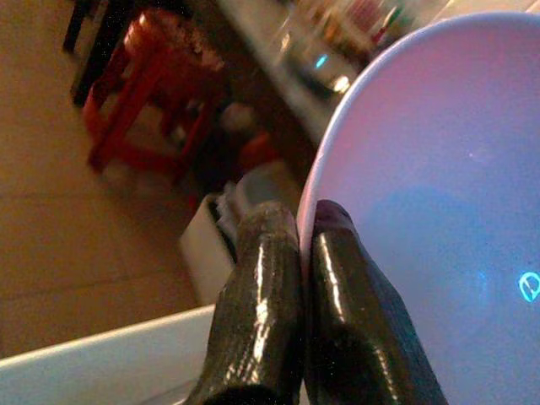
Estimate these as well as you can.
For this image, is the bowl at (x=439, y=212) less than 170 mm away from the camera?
Yes.
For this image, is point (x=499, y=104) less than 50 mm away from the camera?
No.
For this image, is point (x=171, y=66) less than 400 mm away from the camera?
No.
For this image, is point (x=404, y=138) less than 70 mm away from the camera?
No.
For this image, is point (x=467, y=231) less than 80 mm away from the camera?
No.
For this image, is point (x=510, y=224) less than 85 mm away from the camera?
No.
